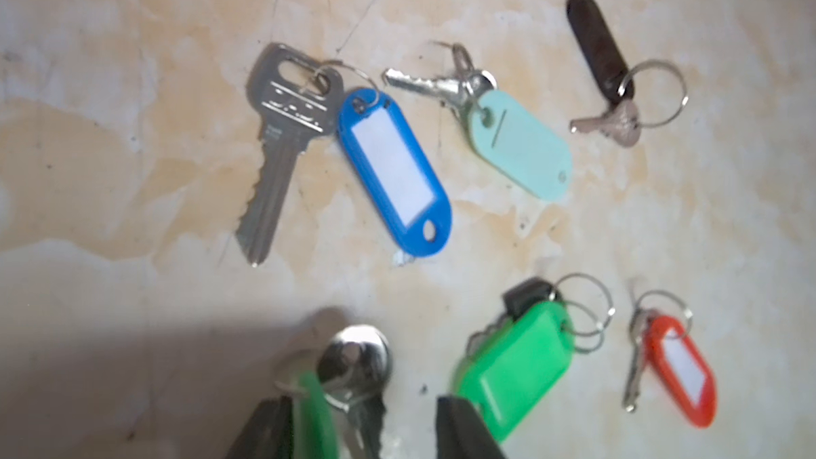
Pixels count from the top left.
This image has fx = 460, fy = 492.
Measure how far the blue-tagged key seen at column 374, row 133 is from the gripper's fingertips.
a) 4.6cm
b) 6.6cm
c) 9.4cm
b
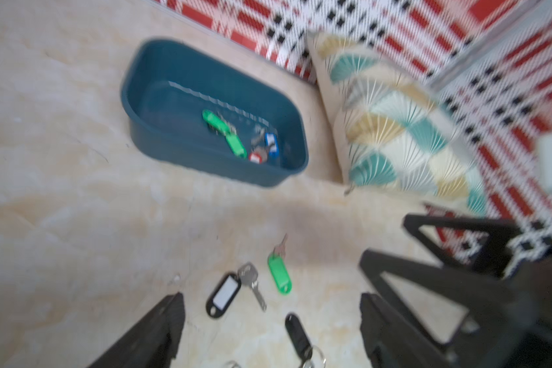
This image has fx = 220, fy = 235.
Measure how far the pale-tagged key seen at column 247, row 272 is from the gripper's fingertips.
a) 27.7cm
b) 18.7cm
b
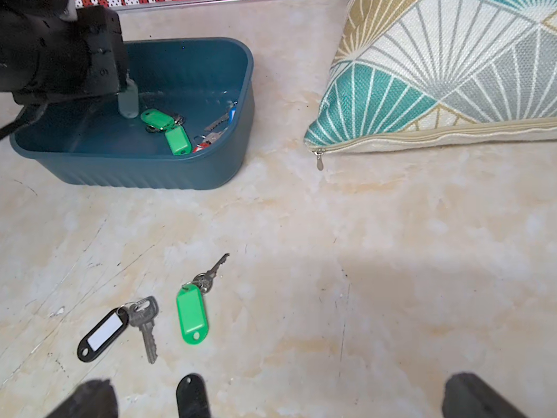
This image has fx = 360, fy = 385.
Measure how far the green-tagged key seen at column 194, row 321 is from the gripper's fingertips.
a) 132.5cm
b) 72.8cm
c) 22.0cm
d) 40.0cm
c
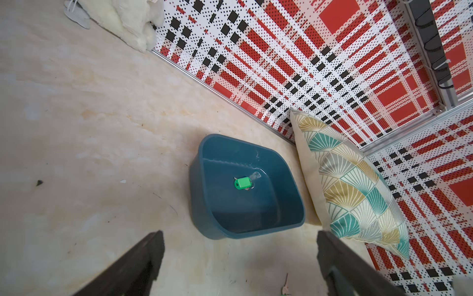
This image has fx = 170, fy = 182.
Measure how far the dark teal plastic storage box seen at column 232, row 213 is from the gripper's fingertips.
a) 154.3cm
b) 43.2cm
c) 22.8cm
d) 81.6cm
c
